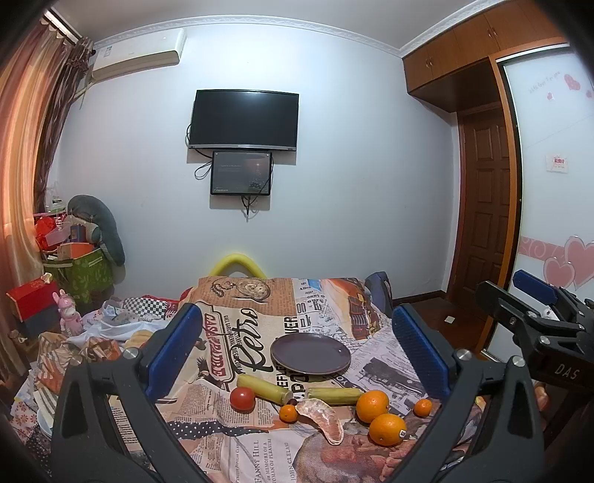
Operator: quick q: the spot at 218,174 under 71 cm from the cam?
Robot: Nope.
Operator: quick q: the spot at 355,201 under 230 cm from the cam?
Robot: Yep.
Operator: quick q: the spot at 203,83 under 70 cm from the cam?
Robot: Nope.
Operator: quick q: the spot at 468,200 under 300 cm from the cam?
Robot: Yep.
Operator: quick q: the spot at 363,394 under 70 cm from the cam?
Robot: Yep.
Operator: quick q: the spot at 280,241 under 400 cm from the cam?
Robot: Yep.
